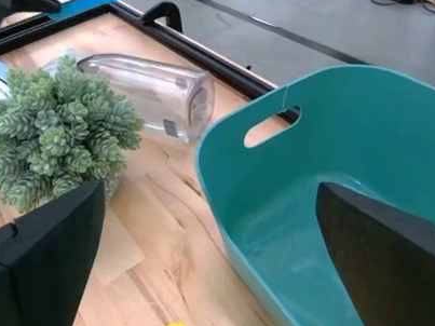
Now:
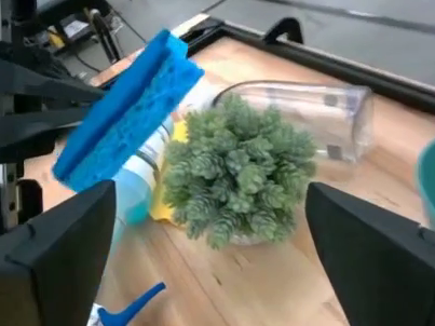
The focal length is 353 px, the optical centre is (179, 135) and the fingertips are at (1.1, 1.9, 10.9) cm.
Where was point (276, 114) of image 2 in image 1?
[102, 82]
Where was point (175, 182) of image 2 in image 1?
out of view
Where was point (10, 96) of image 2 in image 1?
out of view
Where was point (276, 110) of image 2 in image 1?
[104, 78]
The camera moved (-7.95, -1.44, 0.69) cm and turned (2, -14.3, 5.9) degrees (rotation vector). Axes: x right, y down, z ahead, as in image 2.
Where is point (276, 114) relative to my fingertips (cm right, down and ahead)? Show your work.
In image 1: (102, 82)
Lens distortion: small
With the camera's turn undone = (102, 82) rotated by (-2, 14.3, -5.9) degrees = (187, 99)
Disparity in x = 187 - 276 = -89 px
Pixels from centre = 187 - 179 = 8 px
Depth = (focal length * move right - pixels from centre * move ahead) / disparity = (353 * (-7.95) - 8 * 0.69) / (-89) = (-2806.35 - 5.52) / (-89) = -2811.87 / (-89) = 31.6 cm
Right of the camera = (x - centre x) * depth / focal length = (276 - 179) * 31.6 / 353 = 8.7 cm
Down from the camera = (y - centre y) * depth / focal length = (114 - 135) * 31.6 / 353 = -1.9 cm
From the fingertips = (right, down, depth) - fingertips = (8.7, -1.9, 31.6) - (1.1, 1.9, 10.9) = (7.6, -3.8, 20.7) cm
Between the fingers? no
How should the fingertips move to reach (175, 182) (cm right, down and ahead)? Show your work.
In image 1: out of view, so can't triangulate
Depth by eye ~ 30.1 cm
Right of the camera = (x - centre x) * depth / focal length = (175 - 179) * 30.1 / 353 = -0.3 cm
Down from the camera = (y - centre y) * depth / focal length = (182 - 135) * 30.1 / 353 = 4.0 cm
From the fingertips = (right, down, depth) - fingertips = (-0.3, 4.0, 30.1) - (1.1, 1.9, 10.9) = (-1.4, 2.1, 19.2) cm
Between the fingers? no
